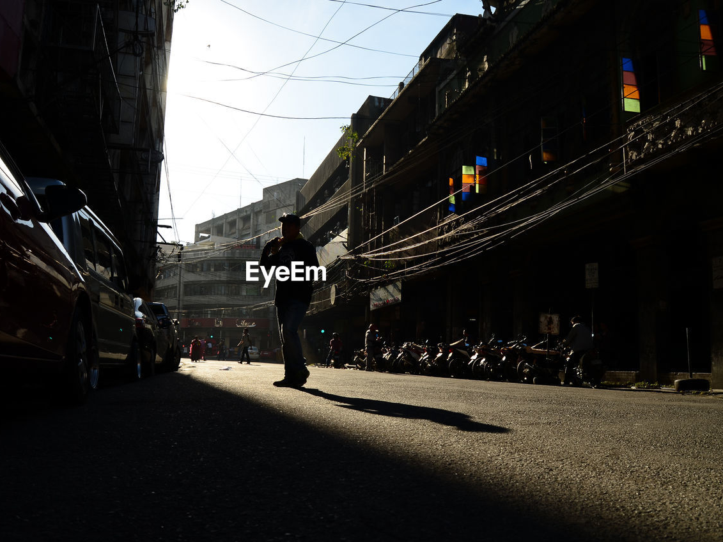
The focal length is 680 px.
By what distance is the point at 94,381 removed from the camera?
6.24 m

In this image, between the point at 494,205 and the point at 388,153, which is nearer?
the point at 494,205

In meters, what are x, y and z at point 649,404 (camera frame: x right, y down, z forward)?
(2.97, 1.38, 7.06)

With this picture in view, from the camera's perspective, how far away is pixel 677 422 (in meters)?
5.26

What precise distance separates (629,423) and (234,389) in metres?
3.98

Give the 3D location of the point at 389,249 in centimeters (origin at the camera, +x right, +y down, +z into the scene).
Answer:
(138, -105, 3328)

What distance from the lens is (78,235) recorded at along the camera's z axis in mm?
6036

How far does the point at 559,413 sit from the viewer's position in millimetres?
5656

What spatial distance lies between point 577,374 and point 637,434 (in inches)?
425

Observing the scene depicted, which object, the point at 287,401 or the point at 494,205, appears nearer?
the point at 287,401

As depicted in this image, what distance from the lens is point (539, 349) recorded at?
16041 mm

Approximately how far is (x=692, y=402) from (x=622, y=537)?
23.9 ft

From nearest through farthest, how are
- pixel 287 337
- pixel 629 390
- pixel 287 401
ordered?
pixel 287 401
pixel 287 337
pixel 629 390

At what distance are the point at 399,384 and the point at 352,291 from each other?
2930 cm

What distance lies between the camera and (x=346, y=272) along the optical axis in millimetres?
40709

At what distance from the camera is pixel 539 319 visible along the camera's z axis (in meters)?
19.7

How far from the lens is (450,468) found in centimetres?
294

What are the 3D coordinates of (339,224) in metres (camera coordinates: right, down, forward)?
(-1.63, -3.46, 50.51)

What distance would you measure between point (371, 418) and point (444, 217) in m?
23.9

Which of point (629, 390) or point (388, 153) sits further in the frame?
point (388, 153)

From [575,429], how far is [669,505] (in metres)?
2.12

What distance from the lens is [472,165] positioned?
24.8 metres

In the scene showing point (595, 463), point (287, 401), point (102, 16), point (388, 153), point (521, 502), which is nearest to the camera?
point (521, 502)
